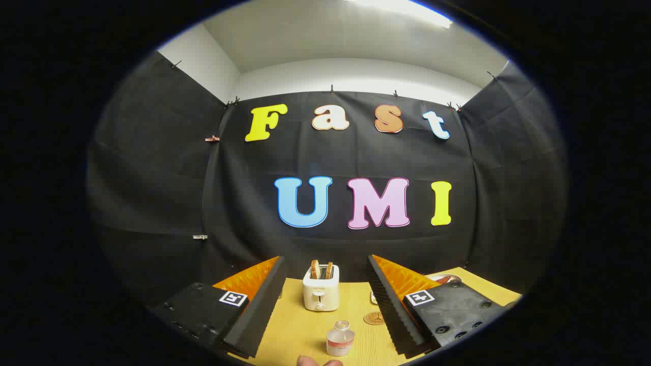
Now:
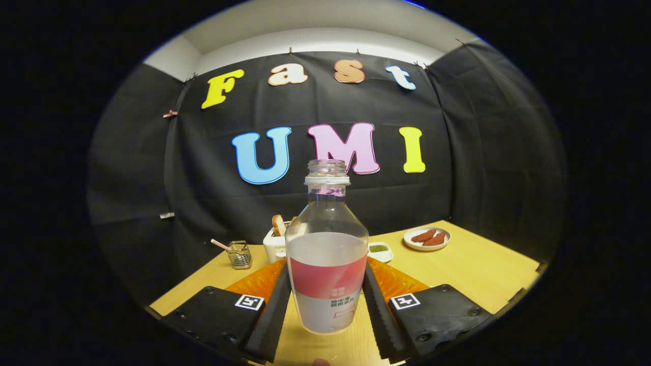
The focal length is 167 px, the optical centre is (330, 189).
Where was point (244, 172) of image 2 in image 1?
[284, 214]
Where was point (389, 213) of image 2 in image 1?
[411, 262]
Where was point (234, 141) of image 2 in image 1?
[276, 183]
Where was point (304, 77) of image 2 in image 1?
[346, 123]
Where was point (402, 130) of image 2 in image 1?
[433, 185]
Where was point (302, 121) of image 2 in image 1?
[342, 171]
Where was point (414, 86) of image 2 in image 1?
[448, 135]
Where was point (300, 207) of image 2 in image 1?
[333, 250]
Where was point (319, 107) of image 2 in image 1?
[359, 158]
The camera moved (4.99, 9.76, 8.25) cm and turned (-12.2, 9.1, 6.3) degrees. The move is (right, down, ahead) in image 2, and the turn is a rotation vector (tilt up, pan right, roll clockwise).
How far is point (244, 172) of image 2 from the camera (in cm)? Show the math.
Same point in image 1: (284, 214)
Lens distortion: too large to triangulate
Depth by eye ≈ 72.0 cm
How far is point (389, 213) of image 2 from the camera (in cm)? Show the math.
Same point in image 1: (411, 262)
Lens distortion: too large to triangulate
Depth by eye ≈ 83.2 cm
